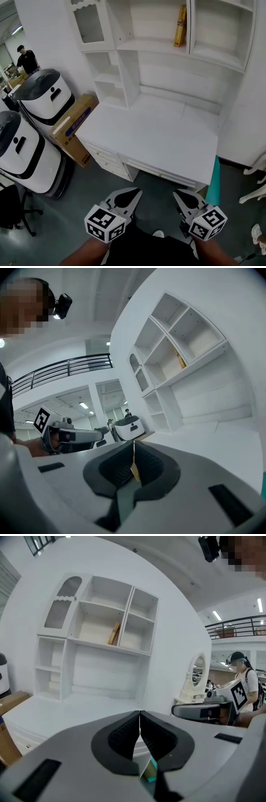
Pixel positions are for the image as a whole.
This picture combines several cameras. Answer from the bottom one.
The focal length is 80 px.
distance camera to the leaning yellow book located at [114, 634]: 710 mm.
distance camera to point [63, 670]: 577 mm.
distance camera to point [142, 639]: 955 mm.
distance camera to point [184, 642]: 1173 mm.
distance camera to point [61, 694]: 571 mm.
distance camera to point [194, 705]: 144 mm.
